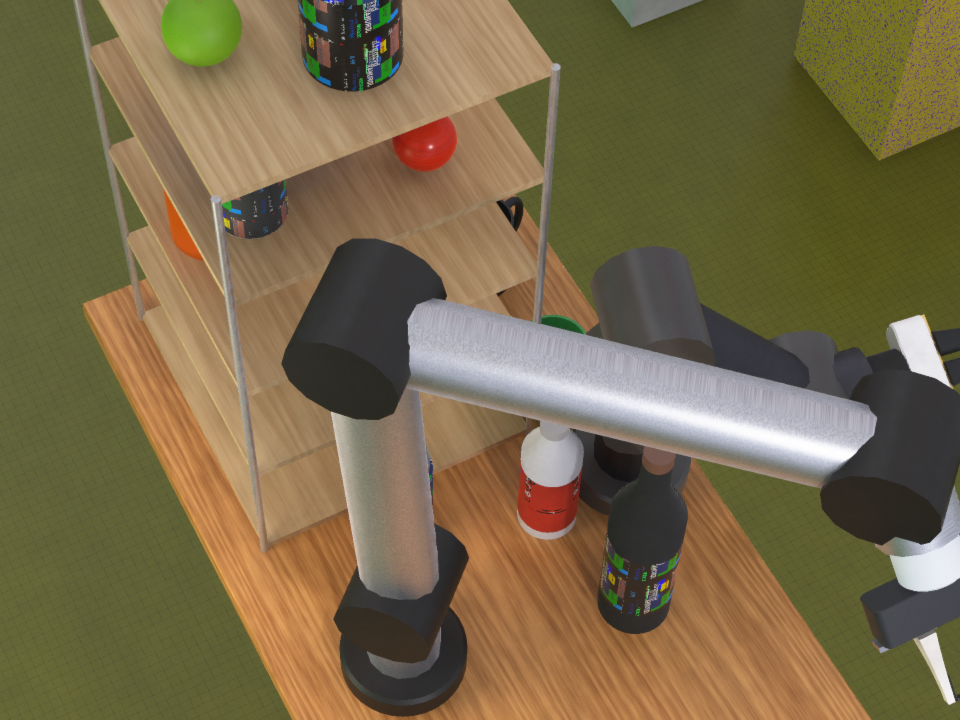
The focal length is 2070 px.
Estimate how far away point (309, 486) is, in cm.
222.3
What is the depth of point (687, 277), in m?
2.02
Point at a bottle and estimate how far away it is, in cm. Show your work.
Location: (549, 481)
Edge pixels: (519, 477), (579, 483)
Apparent span = √((579 − 519)² + (483 − 477)²) = 60 px
Actual span ≈ 6.1 cm
Distance from the camera = focal length × actual span ÷ apparent span = 2070 × 6.1 ÷ 60 = 210.4 cm
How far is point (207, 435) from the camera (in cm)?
225.6
